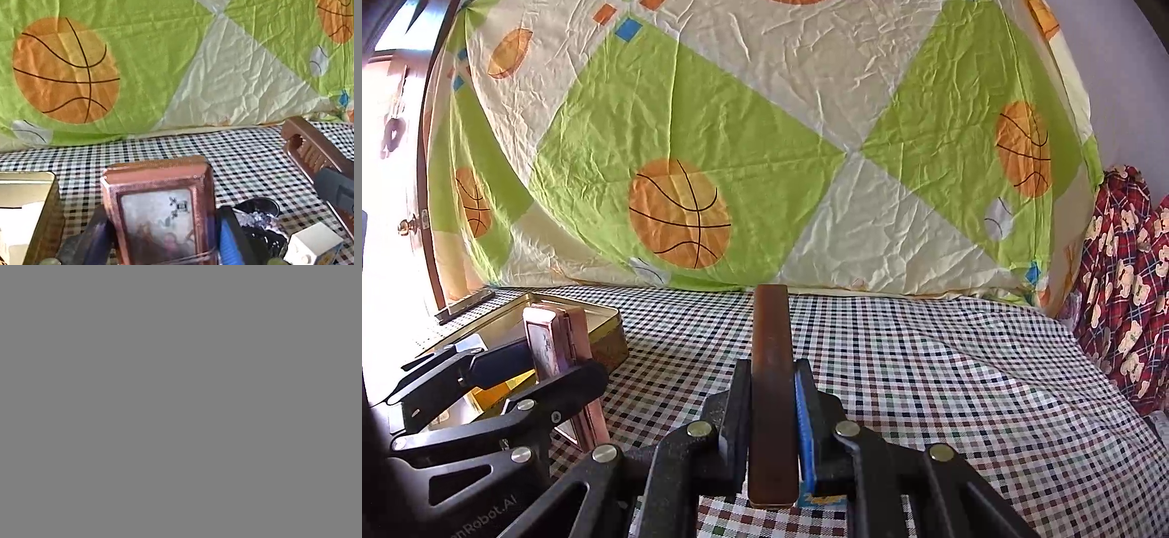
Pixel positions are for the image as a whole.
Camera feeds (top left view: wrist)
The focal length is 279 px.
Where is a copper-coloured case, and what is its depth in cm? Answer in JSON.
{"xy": [163, 231], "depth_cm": 10.4}
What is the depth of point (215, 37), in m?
0.418
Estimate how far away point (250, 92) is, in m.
0.473
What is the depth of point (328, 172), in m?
0.135
